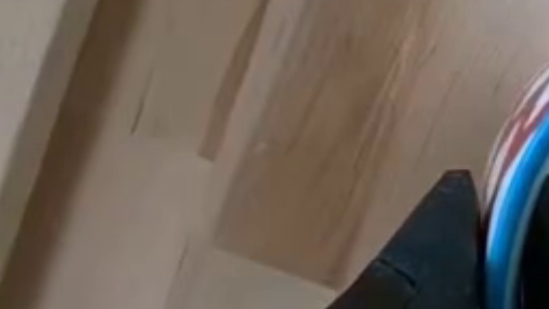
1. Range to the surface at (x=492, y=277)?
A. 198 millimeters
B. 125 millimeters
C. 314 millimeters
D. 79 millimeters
D. 79 millimeters
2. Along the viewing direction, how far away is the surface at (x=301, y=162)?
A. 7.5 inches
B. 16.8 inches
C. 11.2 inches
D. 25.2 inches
A. 7.5 inches
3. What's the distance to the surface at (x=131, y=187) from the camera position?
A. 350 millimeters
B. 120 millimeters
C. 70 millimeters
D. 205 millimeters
D. 205 millimeters
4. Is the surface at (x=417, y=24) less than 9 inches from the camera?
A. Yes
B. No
A. Yes
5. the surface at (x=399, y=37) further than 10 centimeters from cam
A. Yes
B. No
A. Yes
